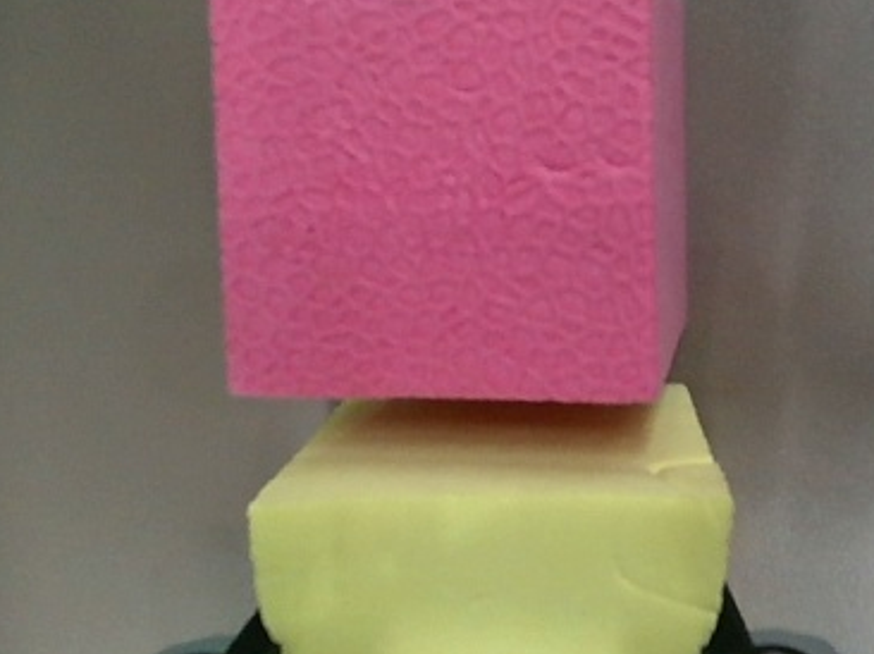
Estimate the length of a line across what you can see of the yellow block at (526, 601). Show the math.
Real size ~ 5.9 cm
Edges: (264, 614), (720, 593)
Apparent size = sqrt((720 - 264)**2 + (614 - 593)**2) = 456 px
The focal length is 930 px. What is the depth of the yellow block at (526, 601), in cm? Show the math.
Depth = focal length * real size / apparent size = 930 * 5.9 / 456 = 12.0 cm
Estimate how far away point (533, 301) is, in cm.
11.7
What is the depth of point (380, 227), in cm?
12.0
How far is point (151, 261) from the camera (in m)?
0.205
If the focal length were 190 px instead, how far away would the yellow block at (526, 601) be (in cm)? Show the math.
Depth = focal length * real size / apparent size = 190 * 5.9 / 456 = 2.5 cm
